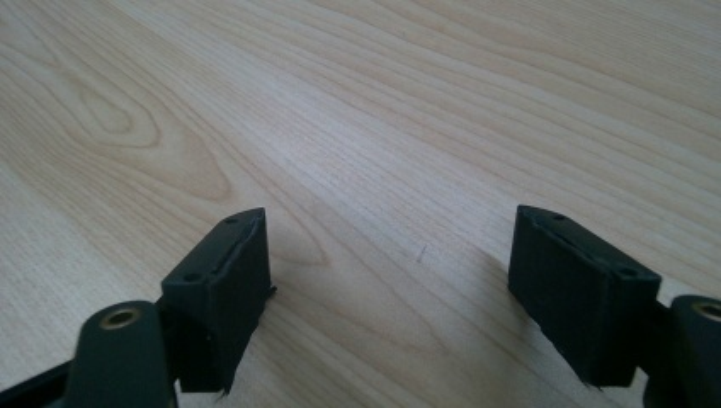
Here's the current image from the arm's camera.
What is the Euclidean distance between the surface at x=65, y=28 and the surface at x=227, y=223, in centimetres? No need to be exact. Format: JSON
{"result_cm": 16}

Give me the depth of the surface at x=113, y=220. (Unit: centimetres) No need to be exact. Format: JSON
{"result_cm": 12}

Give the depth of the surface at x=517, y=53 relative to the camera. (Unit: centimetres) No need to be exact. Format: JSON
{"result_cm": 16}

